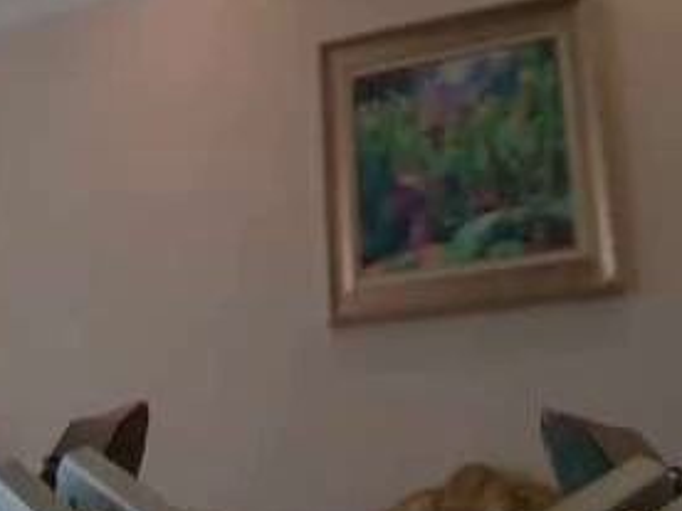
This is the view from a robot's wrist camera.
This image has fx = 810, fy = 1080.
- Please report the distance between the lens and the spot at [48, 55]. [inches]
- Around 111.4 inches.
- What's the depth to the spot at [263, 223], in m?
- Around 2.482 metres.
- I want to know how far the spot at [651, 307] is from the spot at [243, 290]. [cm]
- Around 114.8 centimetres.
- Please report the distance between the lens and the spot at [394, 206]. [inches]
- Around 93.7 inches.
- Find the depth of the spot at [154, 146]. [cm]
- Around 263.6 centimetres.
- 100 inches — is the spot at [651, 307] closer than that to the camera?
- Yep.
